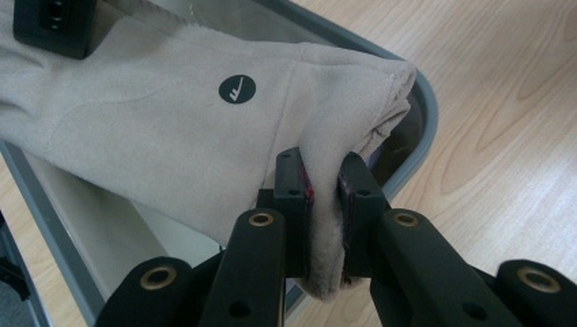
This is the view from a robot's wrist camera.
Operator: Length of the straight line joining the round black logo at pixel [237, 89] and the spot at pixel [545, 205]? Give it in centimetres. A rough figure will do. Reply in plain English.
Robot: A straight line from the round black logo at pixel [237, 89] to the spot at pixel [545, 205] would be 20 centimetres long.
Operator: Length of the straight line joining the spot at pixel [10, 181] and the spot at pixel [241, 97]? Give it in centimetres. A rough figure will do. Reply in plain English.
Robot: A straight line from the spot at pixel [10, 181] to the spot at pixel [241, 97] would be 32 centimetres long.
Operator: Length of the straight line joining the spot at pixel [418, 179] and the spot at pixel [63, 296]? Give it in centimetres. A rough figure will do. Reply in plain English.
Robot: A straight line from the spot at pixel [418, 179] to the spot at pixel [63, 296] would be 30 centimetres long.
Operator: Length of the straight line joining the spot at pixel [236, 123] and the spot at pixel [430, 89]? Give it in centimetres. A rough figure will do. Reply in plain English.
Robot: A straight line from the spot at pixel [236, 123] to the spot at pixel [430, 89] would be 8 centimetres long.
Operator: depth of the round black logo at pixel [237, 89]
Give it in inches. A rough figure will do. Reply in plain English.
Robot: The distance between the lens and the round black logo at pixel [237, 89] is 6 inches.
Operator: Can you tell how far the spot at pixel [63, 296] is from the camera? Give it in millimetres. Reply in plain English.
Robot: Measured from the camera, the spot at pixel [63, 296] is 245 millimetres away.
